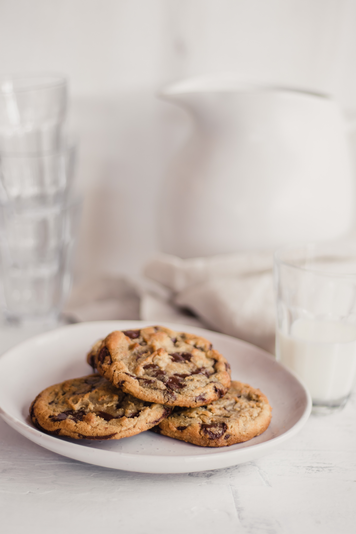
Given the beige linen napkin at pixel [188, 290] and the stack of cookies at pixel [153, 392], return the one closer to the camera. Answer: the stack of cookies
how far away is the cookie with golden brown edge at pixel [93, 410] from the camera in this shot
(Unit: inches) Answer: 19.3 inches
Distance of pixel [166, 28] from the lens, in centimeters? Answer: 84.8 centimeters
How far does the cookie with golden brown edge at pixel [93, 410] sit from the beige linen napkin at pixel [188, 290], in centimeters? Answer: 25.4 centimeters
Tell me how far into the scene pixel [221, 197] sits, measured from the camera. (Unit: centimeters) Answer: 74.3 centimeters
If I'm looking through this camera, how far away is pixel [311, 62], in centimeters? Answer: 85.0 centimeters
